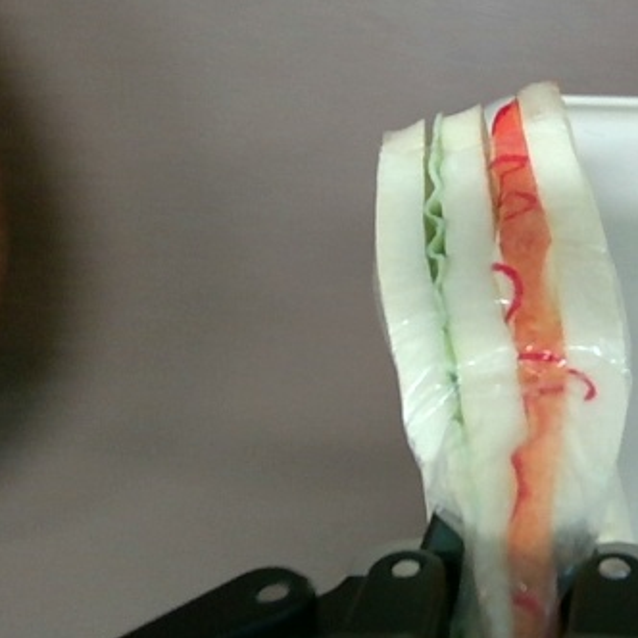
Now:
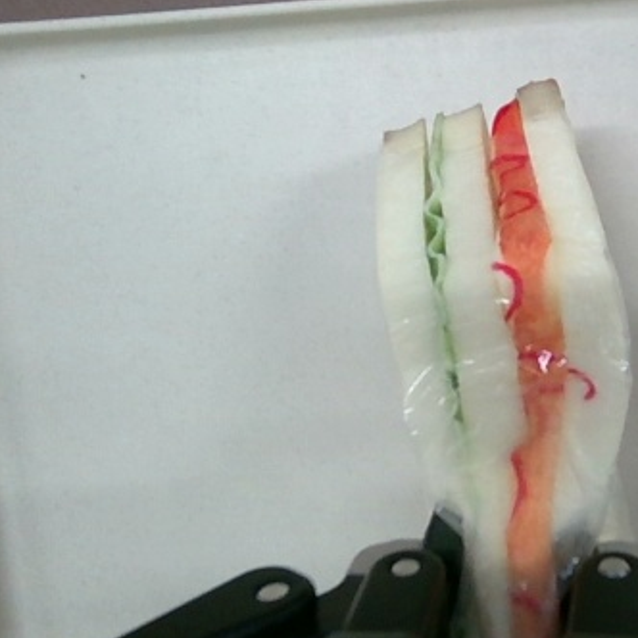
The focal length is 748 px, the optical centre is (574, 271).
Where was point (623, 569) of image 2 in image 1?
on the gripper
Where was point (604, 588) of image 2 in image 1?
on the gripper
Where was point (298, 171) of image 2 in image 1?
out of view
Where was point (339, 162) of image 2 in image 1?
out of view
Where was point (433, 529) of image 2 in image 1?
on the gripper
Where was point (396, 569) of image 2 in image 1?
on the gripper
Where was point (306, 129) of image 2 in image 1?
out of view
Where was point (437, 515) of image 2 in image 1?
on the gripper
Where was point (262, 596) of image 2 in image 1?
on the gripper
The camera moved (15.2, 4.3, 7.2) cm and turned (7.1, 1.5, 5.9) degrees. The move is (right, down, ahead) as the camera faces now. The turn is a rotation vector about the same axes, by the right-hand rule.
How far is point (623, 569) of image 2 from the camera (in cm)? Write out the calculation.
Same point in image 1: it moves with the camera, so can't triangulate
Depth ≈ 11.7 cm
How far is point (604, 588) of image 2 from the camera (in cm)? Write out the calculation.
Same point in image 1: it moves with the camera, so can't triangulate
Depth ≈ 11.2 cm
